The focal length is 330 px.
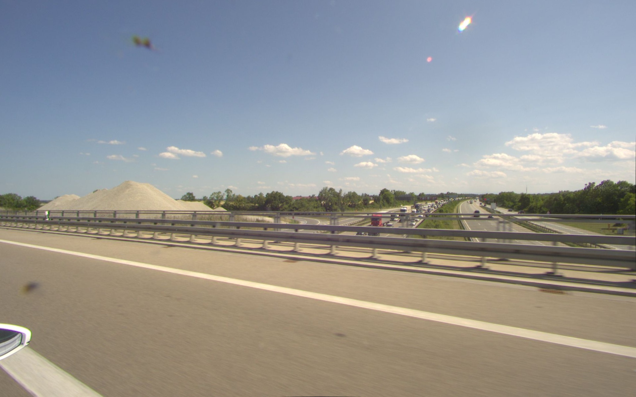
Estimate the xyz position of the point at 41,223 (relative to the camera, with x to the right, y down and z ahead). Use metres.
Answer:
(-18.43, 1.18, 21.61)

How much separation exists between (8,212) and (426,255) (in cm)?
3751

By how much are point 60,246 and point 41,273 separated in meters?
6.10

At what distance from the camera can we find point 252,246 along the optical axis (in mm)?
11345

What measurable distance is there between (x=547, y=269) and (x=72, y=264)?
11623mm

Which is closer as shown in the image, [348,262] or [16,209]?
[348,262]

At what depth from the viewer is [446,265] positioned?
7757 mm

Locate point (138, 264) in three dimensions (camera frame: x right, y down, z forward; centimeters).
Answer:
(-475, 152, 861)

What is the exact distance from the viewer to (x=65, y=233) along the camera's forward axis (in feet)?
59.8

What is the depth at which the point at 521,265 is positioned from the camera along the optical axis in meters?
7.59

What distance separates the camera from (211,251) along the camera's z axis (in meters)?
11.0

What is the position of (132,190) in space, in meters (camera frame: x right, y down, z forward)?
(-44.43, -3.21, 77.77)

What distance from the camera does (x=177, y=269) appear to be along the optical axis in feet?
26.1

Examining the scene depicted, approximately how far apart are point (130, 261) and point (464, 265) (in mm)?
8753

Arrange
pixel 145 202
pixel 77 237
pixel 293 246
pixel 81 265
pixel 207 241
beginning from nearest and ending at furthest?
pixel 81 265 < pixel 293 246 < pixel 207 241 < pixel 77 237 < pixel 145 202

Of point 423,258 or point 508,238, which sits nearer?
point 508,238

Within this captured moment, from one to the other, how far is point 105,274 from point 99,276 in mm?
230

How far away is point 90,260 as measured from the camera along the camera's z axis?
9218mm

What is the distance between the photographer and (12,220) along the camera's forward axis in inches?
980

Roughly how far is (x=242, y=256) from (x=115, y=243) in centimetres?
699

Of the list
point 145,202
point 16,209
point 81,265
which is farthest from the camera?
point 145,202

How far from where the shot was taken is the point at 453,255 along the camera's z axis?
7.48 meters
